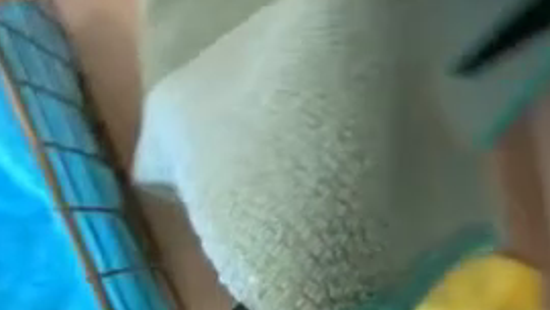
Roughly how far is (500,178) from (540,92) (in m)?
0.042

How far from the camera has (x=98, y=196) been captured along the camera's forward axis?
0.321 metres

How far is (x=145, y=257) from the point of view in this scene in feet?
1.140

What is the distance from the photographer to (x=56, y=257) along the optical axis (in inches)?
13.69

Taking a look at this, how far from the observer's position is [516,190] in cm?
30.9

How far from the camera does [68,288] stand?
344 millimetres

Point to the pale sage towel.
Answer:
[324, 162]

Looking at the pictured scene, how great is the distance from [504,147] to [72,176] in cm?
20.5

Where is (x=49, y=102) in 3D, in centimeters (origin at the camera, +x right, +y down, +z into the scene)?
(-11.2, -2.6, 32.4)

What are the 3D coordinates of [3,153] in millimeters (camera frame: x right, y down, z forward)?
(-146, 0, 346)

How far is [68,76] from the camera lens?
345 millimetres

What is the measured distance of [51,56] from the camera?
344 millimetres

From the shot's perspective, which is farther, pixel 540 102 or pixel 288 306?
pixel 540 102

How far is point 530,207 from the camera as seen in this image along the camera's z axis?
307 millimetres

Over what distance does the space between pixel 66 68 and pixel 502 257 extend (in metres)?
0.238

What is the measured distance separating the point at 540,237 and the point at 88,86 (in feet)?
0.812
